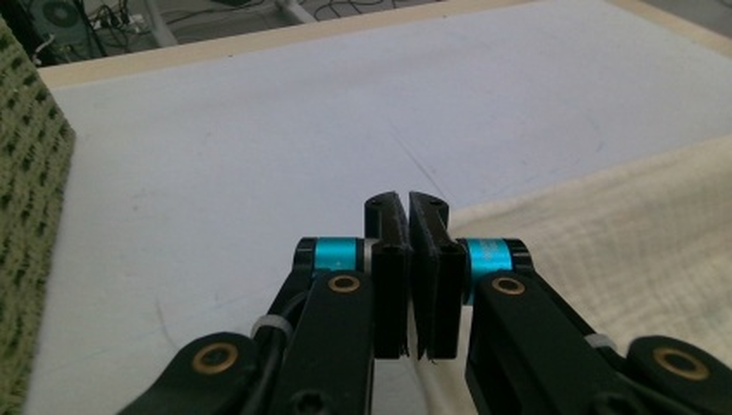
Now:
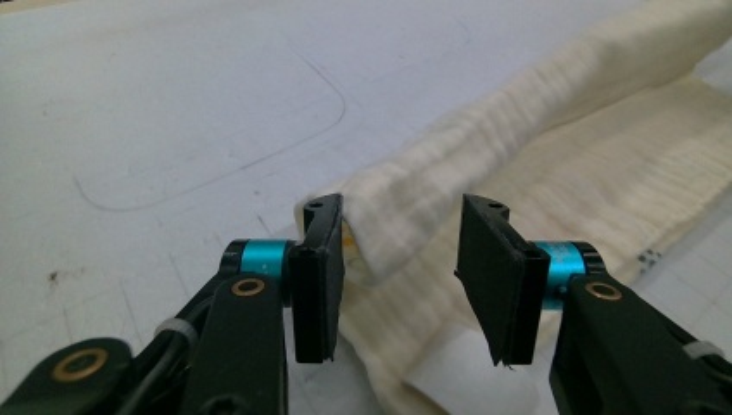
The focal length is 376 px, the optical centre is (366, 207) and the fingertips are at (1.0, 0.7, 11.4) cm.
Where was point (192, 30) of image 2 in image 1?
[291, 108]
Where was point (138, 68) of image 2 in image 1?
[234, 154]
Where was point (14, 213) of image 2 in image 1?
[91, 348]
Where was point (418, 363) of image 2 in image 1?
out of view
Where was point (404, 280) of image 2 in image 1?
out of view
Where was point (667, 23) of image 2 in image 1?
out of view
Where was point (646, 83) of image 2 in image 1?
out of view
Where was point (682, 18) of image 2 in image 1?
out of view
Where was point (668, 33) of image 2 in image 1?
out of view
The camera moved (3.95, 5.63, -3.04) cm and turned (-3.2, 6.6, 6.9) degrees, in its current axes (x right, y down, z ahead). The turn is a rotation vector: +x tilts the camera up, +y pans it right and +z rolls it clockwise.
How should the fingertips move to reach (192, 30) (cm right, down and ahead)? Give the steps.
Same point in image 1: (291, 108)
Lens distortion: small
Corrected for the turn = (291, 108) rotated by (3.2, -6.6, -6.9) degrees = (230, 95)
Parallax in y = 95 − 30 = 65 px
Pixels from centre = 95 − 207 = -112 px
Depth = (focal length × move down − pixels from centre × move ahead) ÷ parallax = (376 × 5.63 − (-112) × (-3.04)) ÷ 65 = (2116.88 − 340.48) ÷ 65 = 1776.4 ÷ 65 = 27.3 cm
Right of the camera ≈ -12.8 cm
Down from the camera ≈ -13.0 cm
From the fingertips = (right, down, depth) − fingertips = (-12.8, -13.0, 27.3) − (1.0, 0.7, 11.4) = (-13.8, -13.7, 15.9) cm
Between the fingers? no
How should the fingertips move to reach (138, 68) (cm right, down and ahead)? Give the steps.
Same point in image 1: (234, 154)
Lens distortion: small
Corrected for the turn = (234, 154) rotated by (3.2, -6.6, -6.9) degrees = (175, 149)
Parallax in y = 149 − 68 = 81 px
Pixels from centre = 149 − 207 = -58 px
Depth = (focal length × move down − pixels from centre × move ahead) ÷ parallax = (376 × 5.63 − (-58) × (-3.04)) ÷ 81 = (2116.88 − 176.32) ÷ 81 = 1940.56 ÷ 81 = 24.0 cm
Right of the camera ≈ -14.7 cm
Down from the camera ≈ -9.0 cm
From the fingertips = (right, down, depth) − fingertips = (-14.7, -9.0, 24.0) − (1.0, 0.7, 11.4) = (-15.7, -9.7, 12.6) cm
Between the fingers? no
